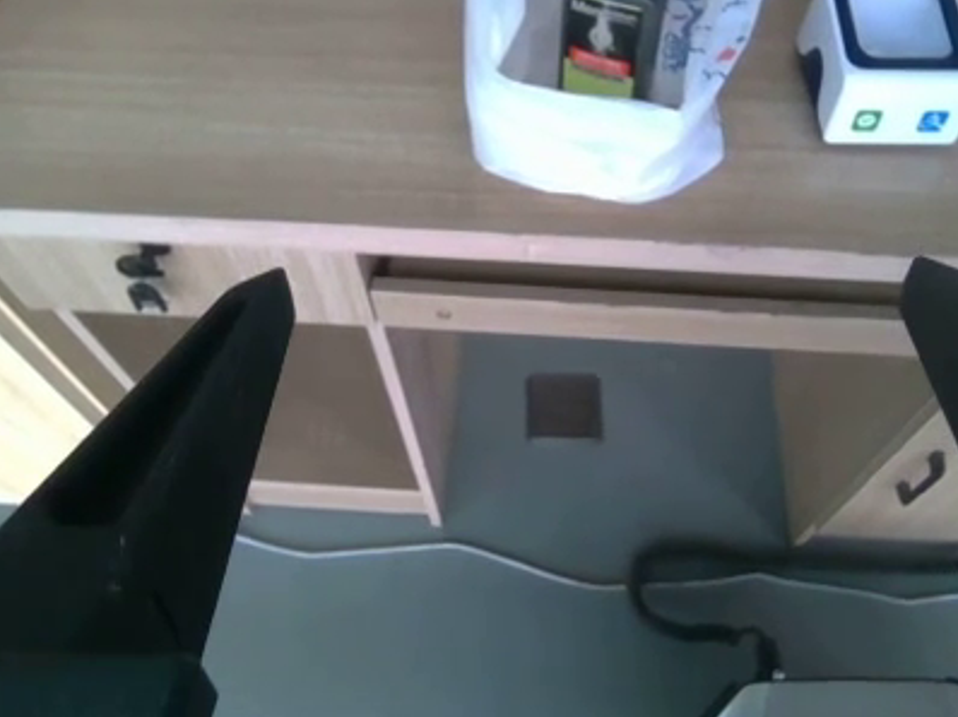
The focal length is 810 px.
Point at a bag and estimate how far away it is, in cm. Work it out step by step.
Pixel: (571, 143)
Edges: (465, 39), (747, 39)
Span in the image = 747 − 465 = 282 px
True span ≈ 17.3 cm
Distance from the camera = focal length × true span / span in the image = 810 × 17.3 / 282 = 49.7 cm
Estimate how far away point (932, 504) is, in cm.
92.4
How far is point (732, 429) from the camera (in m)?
1.233
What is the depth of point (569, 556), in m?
1.131
